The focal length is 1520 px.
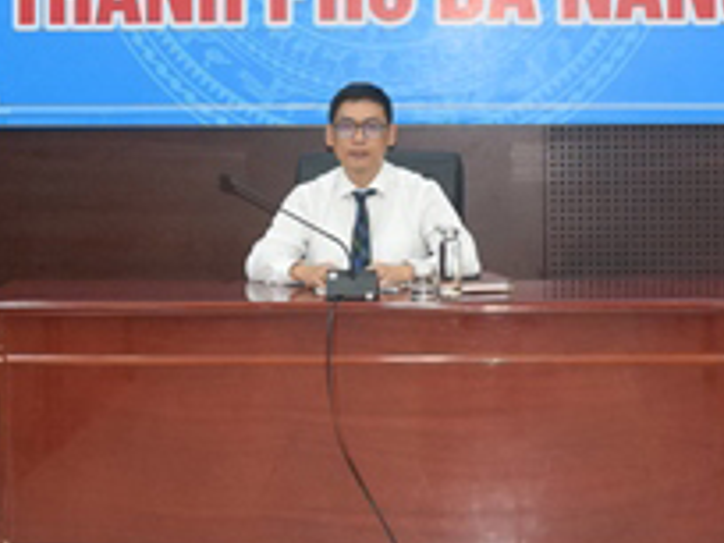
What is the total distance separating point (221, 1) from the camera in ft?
16.5

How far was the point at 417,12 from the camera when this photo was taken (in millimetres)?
4979

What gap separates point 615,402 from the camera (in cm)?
339

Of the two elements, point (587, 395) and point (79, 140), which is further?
point (79, 140)

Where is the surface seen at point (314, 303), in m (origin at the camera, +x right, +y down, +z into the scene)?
(-0.11, 0.07, 3.42)

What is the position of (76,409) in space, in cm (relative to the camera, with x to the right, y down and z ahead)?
(-64, 31, 346)

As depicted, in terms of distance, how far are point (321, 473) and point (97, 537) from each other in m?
0.54

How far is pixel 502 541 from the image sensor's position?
344 cm

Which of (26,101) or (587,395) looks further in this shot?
(26,101)

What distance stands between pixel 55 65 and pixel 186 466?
2112 millimetres

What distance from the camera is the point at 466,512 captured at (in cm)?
343

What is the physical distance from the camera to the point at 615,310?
336cm

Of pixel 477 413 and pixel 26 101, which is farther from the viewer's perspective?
pixel 26 101

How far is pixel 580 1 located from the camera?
4.95 m

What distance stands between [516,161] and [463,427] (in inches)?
72.4

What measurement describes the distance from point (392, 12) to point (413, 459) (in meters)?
2.02

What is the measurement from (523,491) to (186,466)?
76cm

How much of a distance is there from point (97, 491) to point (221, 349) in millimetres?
433

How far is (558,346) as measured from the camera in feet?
11.1

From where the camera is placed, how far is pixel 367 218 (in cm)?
402

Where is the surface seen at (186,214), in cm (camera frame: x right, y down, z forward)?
(-60, -19, 519)
